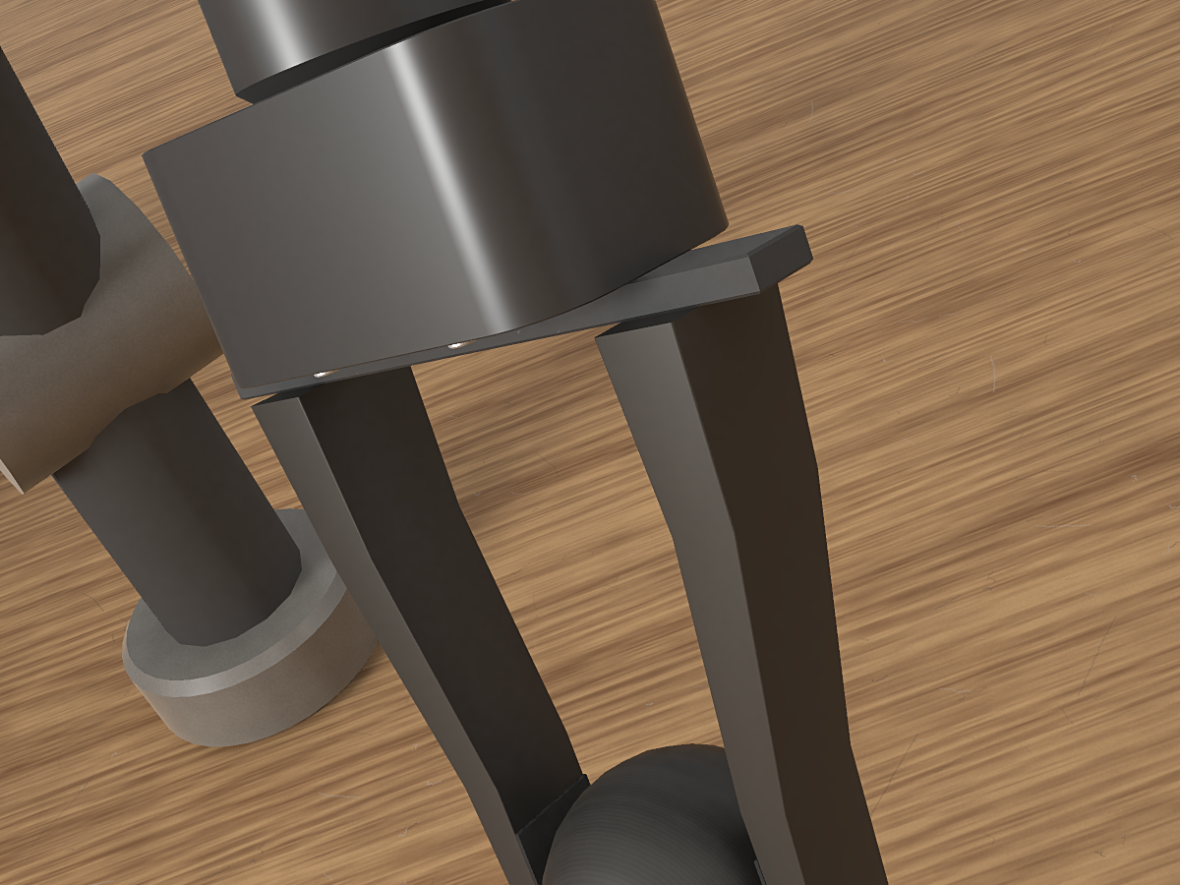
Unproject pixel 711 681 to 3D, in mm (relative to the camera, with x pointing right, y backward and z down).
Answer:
(19, -240, 38)

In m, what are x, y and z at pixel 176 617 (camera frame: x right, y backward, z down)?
(-0.143, -0.526, 0.061)

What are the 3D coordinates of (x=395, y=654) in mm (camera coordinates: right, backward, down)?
(-37, -290, 41)

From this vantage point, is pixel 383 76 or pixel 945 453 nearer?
pixel 383 76

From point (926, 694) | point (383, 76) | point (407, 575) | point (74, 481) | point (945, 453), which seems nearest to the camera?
point (383, 76)

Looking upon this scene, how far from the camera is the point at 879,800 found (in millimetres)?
426

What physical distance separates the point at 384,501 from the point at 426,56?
0.338 feet

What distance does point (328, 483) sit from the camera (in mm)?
279

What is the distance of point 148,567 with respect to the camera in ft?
1.674

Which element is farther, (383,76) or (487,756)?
(487,756)

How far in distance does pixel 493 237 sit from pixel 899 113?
554mm

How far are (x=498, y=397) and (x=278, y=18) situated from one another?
0.434 m

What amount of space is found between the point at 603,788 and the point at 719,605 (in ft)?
0.204

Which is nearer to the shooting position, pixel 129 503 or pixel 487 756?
pixel 487 756

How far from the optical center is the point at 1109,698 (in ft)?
1.397

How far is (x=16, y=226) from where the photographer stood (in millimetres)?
425

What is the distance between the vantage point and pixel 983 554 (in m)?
0.485

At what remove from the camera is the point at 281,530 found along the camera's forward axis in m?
0.544

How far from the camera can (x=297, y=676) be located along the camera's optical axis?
524 millimetres

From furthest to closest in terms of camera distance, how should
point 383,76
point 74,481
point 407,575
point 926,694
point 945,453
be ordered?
1. point 945,453
2. point 74,481
3. point 926,694
4. point 407,575
5. point 383,76

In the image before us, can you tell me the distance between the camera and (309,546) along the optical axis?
558 millimetres

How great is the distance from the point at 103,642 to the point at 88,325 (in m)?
0.206

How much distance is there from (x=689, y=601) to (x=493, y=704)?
0.072 meters
